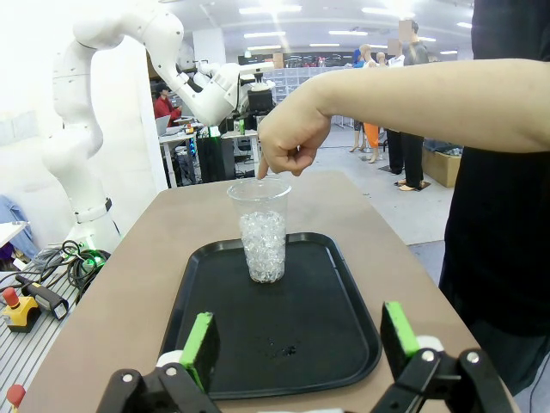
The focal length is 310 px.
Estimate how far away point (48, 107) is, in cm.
160.3
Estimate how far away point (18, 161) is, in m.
1.747
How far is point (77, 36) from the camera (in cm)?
56.8
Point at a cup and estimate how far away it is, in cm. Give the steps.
Pixel: (264, 229)
Endpoints: (259, 179), (259, 281)
Size in the image = 281 − 179 = 102 px
Real size ≈ 15.1 cm
Depth = focal length × real size ÷ size in the image = 310 × 15.1 ÷ 102 = 45.9 cm
